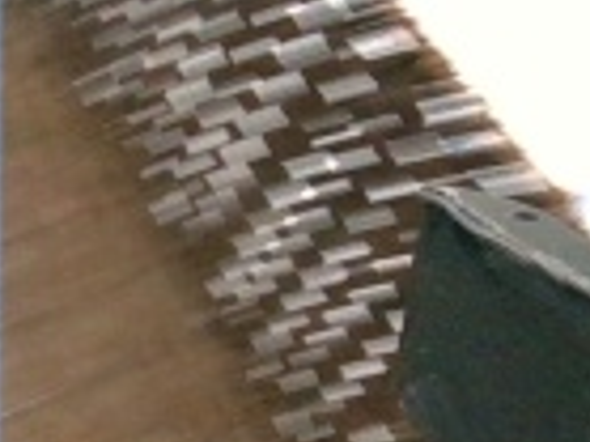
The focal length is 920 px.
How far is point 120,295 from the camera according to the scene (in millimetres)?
265

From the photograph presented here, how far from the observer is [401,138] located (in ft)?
0.66

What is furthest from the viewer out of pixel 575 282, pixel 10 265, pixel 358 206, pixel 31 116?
pixel 31 116

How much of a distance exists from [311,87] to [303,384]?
7.7cm

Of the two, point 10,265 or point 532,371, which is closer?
point 532,371

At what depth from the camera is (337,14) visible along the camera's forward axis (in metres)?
0.21

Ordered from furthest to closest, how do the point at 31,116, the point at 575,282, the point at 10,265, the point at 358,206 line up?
1. the point at 31,116
2. the point at 10,265
3. the point at 358,206
4. the point at 575,282

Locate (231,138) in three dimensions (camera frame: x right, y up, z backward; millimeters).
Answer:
(-17, 21, -245)

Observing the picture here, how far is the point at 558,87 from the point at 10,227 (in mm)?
261

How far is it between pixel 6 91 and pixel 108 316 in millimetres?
87

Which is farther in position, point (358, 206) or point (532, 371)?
point (358, 206)

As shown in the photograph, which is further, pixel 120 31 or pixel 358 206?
pixel 120 31

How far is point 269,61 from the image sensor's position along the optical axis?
227 mm

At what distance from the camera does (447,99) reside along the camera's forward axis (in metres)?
0.19

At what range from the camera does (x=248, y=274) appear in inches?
9.93

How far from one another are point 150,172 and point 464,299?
7.15 inches

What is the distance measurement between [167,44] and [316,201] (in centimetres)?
6.7

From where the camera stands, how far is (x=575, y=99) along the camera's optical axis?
17.04 inches

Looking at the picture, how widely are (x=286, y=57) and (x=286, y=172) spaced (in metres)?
0.03

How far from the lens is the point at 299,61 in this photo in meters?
0.22

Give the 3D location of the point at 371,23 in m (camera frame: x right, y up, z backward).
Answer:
(0.014, 0.039, -0.201)

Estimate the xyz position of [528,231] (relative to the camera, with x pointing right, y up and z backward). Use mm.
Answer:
(24, -2, -106)

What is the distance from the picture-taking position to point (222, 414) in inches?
10.06
